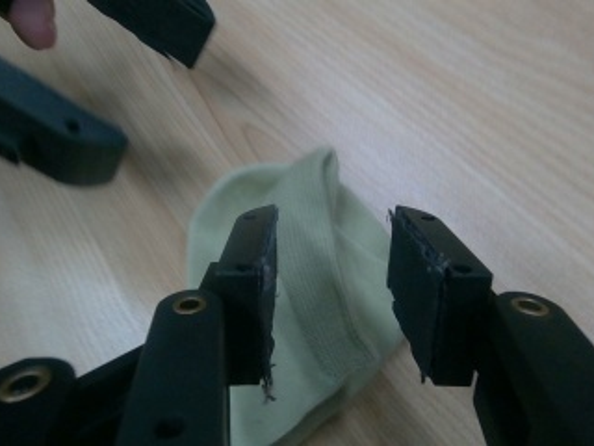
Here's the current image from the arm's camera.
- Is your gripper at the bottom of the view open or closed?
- Your gripper is open.
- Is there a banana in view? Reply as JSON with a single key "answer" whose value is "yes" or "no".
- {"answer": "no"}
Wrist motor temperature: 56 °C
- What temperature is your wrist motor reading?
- 56 °C
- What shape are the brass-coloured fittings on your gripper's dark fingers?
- They are round, like rings.
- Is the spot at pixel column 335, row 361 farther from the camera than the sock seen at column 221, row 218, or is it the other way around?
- The sock seen at column 221, row 218
